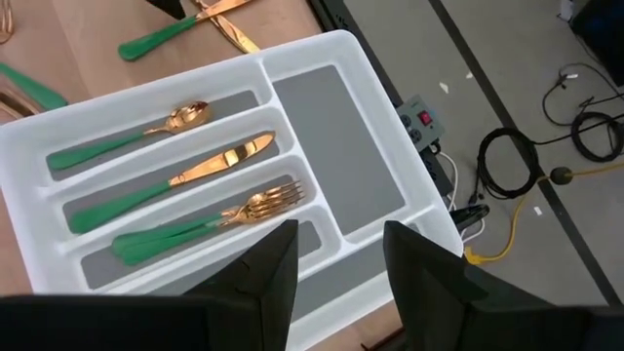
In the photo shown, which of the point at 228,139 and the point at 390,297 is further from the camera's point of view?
the point at 228,139

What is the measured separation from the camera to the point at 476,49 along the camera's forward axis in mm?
1675

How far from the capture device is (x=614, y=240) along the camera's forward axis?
1570 mm

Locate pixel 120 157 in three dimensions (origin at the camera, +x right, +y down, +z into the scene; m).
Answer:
(-0.202, -0.021, 0.329)

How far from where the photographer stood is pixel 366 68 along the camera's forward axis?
0.391 meters

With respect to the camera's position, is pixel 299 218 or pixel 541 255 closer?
pixel 299 218

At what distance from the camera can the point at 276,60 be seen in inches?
14.70

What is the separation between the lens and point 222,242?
12.94 inches

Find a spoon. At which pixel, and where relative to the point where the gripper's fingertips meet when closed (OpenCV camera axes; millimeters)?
(180, 116), offset (-157, -86, 239)

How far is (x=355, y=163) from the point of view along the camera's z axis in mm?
397

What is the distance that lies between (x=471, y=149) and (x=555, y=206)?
0.515 metres

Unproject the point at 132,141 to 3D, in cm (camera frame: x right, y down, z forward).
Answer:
(-20.0, -4.0, 34.7)

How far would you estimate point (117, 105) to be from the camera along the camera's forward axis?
0.319 meters

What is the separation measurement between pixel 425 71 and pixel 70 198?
1584 millimetres

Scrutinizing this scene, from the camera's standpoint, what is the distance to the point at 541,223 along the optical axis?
149.9cm

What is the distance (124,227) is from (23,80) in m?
0.201

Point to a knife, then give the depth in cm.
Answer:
(229, 155), 36.3 cm

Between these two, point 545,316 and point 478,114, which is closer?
point 545,316

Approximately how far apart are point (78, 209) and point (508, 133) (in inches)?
56.39
